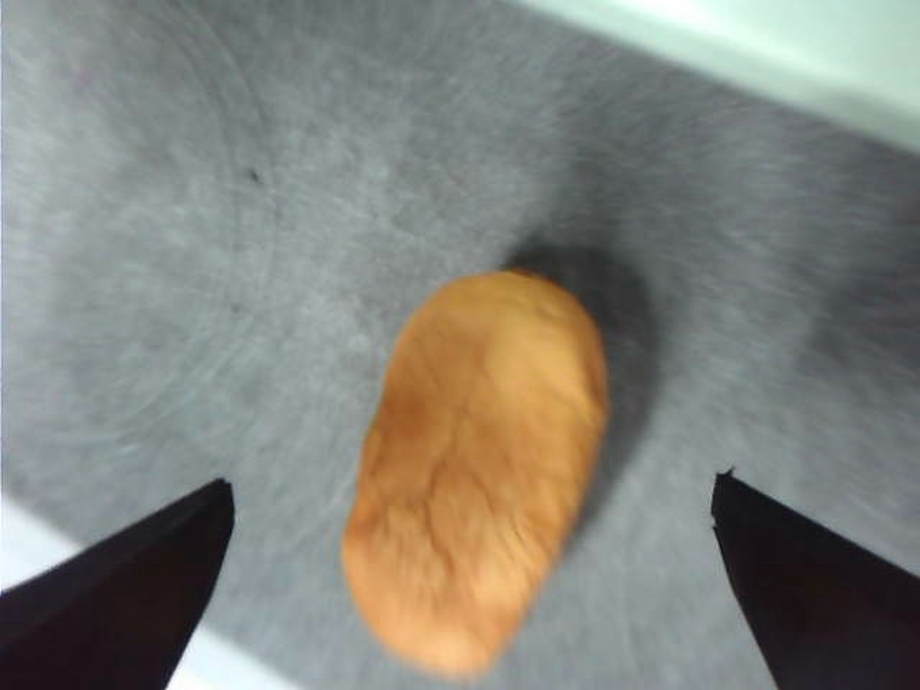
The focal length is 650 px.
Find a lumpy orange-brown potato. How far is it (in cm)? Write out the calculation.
Pixel: (483, 439)
Edge pixels: (412, 663), (535, 277)
Apparent size = √((535 - 412)² + (663 - 277)²) = 405 px
True size ≈ 8.6 cm
Distance = focal length × true size / apparent size = 650 × 8.6 / 405 = 13.8 cm
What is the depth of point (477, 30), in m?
0.167
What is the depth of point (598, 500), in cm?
17.3
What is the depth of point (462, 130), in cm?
17.0
